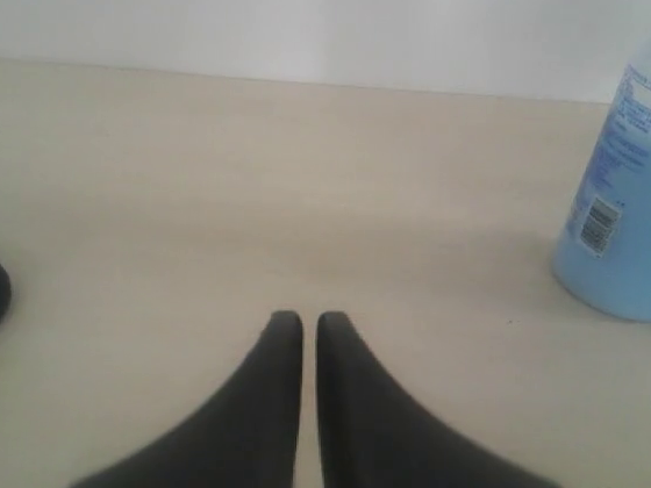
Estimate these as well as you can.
Which is nearer to us in this shot, the surface at (481,260) or the surface at (479,356)?
A) the surface at (481,260) B) the surface at (479,356)
=> B
Which is nearer to us in this shot, the surface at (193,123) or the surface at (104,285)?
A) the surface at (104,285) B) the surface at (193,123)
=> A
Which is nearer to us in this shot, the surface at (617,395) or the surface at (102,119)?
A) the surface at (617,395) B) the surface at (102,119)
=> A
